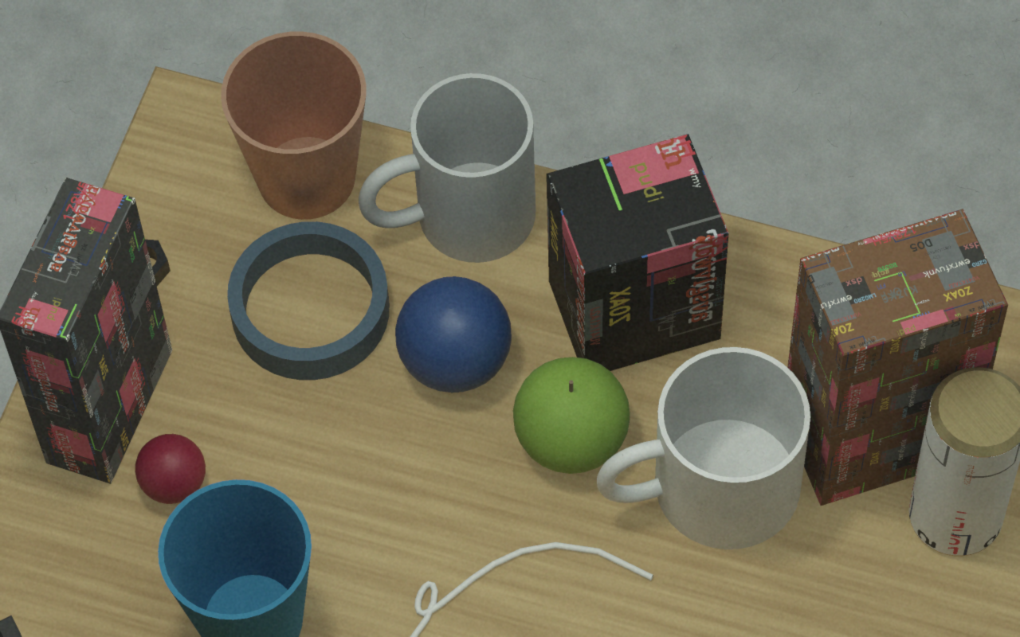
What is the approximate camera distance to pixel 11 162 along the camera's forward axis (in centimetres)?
274.8

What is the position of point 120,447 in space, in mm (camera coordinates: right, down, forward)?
(-222, 73, 1790)

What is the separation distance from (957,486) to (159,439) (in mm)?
445

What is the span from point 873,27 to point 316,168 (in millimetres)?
1090

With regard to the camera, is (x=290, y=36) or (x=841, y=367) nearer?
(x=841, y=367)

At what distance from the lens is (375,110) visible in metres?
2.765

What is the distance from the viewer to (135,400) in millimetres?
1793

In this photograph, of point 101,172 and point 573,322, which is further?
point 101,172

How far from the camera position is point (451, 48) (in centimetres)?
279.4

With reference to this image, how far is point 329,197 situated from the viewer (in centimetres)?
185.6

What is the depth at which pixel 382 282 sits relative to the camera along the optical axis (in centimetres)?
182.6

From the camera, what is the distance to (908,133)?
2.741 meters

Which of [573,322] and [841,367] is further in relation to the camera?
[573,322]

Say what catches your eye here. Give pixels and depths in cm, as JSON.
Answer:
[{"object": "box", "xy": [887, 345], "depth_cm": 162.5}]

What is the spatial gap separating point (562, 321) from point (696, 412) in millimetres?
107

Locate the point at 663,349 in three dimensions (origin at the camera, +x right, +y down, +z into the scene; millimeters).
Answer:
(89, 18, 1818)

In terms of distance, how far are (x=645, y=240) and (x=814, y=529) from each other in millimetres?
196

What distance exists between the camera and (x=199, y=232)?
6.144 ft
